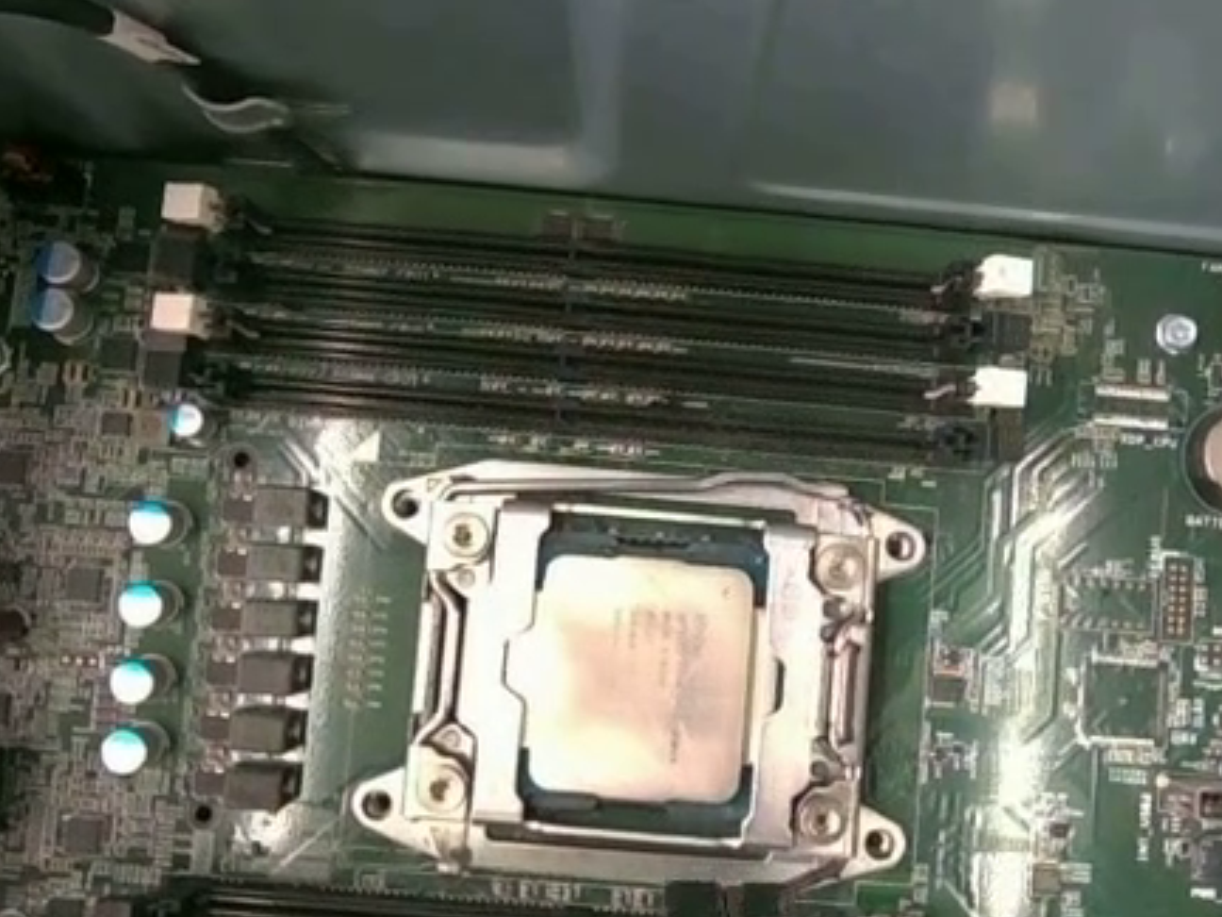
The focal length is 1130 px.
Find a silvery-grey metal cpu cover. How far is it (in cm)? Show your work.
Position in the image: (830, 658)
Endpoints: (418, 660), (867, 690)
Apparent span = √((867 - 418)² + (690 - 660)²) = 450 px
Real span ≈ 8.3 cm
Depth = focal length × real span / apparent span = 1130 × 8.3 / 450 = 20.8 cm
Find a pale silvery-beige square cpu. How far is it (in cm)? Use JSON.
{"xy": [646, 675], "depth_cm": 20.3}
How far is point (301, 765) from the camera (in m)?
0.207
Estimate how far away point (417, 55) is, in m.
0.175
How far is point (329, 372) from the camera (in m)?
0.212
